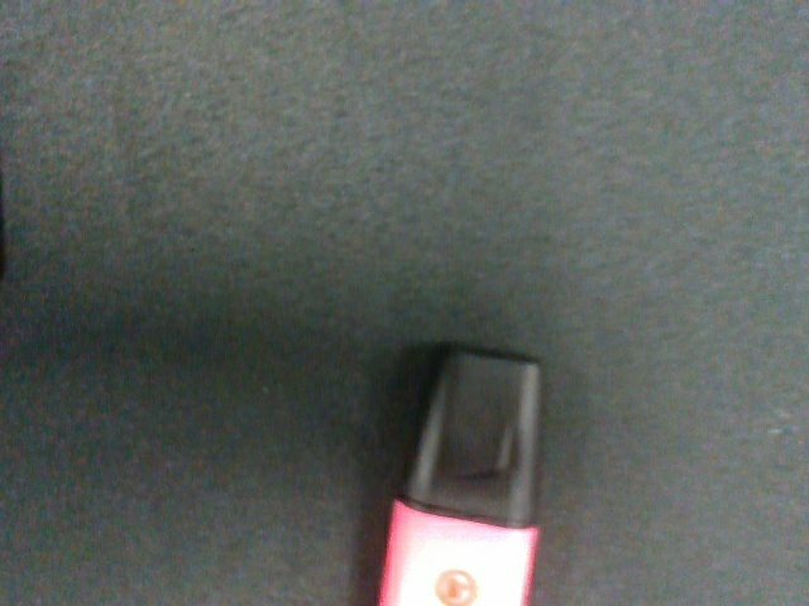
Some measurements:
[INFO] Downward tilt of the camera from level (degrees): 89
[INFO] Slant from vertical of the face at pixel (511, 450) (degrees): 85
